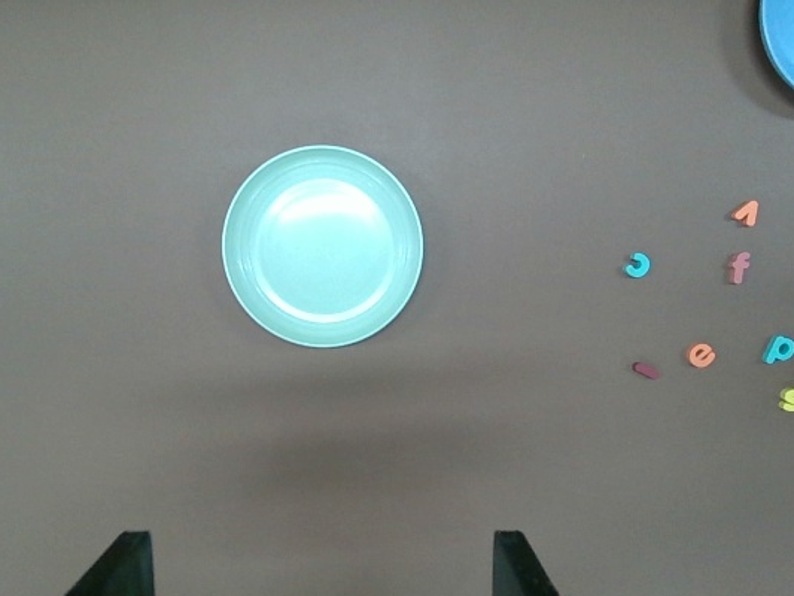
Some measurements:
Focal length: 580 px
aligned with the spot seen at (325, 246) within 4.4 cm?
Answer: No.
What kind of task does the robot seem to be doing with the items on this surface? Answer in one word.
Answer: Sorting
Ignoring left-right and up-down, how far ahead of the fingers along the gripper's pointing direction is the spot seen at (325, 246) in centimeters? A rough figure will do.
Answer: ~43 cm.
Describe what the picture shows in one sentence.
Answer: A gripper's two dark fingers point in from the bottom edge over a grey surface that holds a pale turquoise plate, several small colorful letters on the right, and part of a blue round object in the top right corner.
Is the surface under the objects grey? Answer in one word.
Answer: Yes
